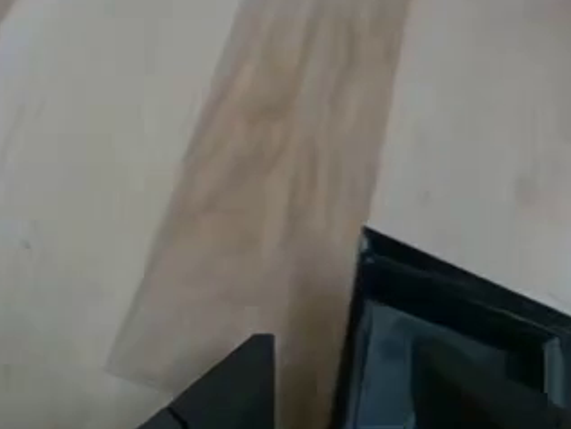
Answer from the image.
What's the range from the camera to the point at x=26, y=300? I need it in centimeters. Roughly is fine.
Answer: 11 cm.
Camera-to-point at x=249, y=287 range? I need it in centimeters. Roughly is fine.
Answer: 13 cm.
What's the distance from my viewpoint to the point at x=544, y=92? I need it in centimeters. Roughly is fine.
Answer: 20 cm.
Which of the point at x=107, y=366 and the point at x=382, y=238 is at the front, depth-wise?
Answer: The point at x=107, y=366.
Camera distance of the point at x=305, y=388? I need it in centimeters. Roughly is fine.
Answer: 12 cm.
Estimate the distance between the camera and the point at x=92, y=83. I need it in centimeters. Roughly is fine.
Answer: 14 cm.
